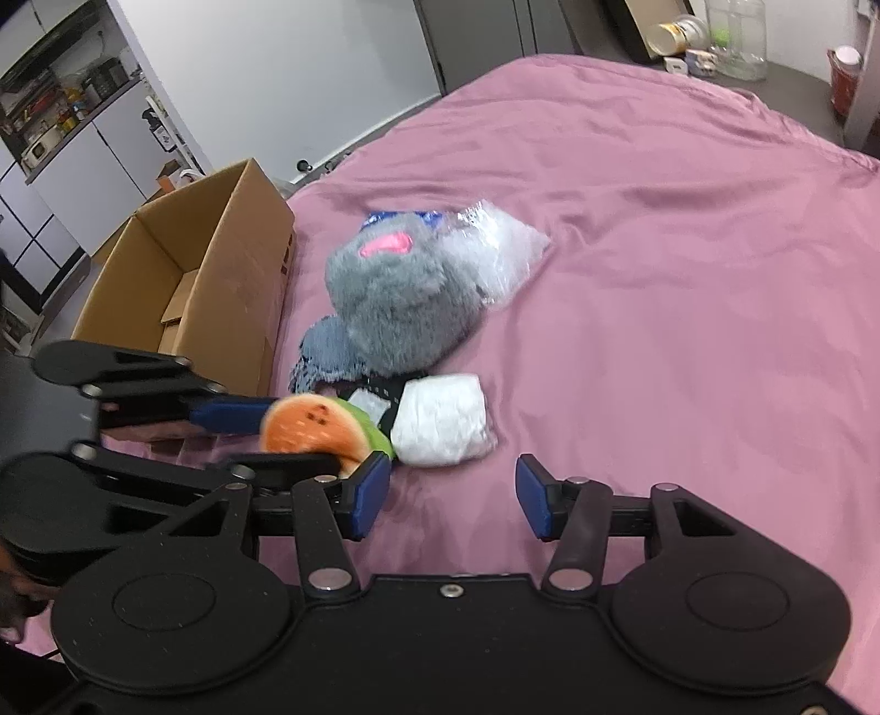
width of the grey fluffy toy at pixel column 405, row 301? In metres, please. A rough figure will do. around 0.06 m
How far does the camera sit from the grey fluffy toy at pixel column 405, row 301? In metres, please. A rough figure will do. around 0.19 m
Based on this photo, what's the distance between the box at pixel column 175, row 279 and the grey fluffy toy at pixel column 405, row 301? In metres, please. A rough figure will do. around 0.32 m
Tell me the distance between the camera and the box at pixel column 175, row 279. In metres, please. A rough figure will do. around 0.36 m
